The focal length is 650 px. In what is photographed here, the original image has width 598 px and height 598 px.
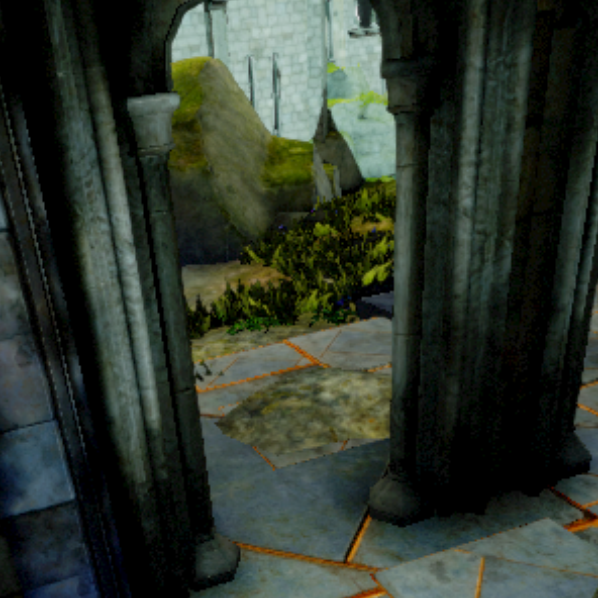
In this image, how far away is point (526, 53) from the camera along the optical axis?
9.66ft

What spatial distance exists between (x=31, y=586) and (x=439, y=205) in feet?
7.87

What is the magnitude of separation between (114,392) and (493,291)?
180 centimetres

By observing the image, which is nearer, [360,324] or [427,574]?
[427,574]

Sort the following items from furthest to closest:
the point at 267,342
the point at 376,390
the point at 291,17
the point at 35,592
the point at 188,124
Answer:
the point at 291,17 > the point at 188,124 > the point at 267,342 > the point at 376,390 > the point at 35,592

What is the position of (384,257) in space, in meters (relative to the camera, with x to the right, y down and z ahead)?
(1.07, -0.46, 9.26)

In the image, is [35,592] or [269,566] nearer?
[35,592]

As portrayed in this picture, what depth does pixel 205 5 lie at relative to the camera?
985 inches

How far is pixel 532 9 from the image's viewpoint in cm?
291

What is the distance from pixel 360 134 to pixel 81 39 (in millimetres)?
27096

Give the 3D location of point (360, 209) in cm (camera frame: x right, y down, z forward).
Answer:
(94, -141, 1191)

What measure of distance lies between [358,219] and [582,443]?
7994 millimetres

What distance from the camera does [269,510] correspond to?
3.63 m

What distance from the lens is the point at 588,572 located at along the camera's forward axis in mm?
3098

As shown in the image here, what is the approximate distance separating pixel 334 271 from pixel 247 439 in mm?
4713

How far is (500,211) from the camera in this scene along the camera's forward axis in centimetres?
313

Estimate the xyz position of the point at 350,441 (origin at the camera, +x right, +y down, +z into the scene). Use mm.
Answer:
(335, 974, 4382)

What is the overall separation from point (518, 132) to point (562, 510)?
1940 mm

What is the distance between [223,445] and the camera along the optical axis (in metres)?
4.40

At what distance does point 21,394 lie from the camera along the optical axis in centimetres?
207

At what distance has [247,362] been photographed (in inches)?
232

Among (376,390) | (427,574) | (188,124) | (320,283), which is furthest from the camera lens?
(188,124)

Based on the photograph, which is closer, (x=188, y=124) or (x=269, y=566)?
(x=269, y=566)
